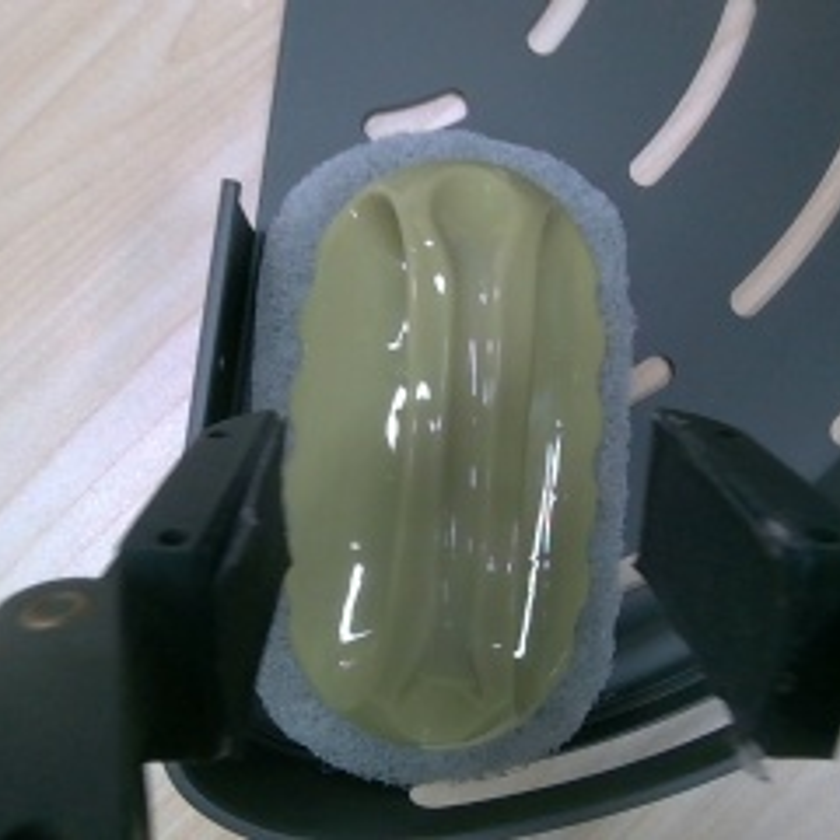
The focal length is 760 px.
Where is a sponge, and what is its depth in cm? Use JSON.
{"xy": [446, 456], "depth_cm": 13.6}
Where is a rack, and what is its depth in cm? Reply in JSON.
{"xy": [771, 159], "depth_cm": 18.5}
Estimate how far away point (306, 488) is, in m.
0.14
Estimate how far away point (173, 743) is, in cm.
7.7
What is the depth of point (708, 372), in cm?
18.4
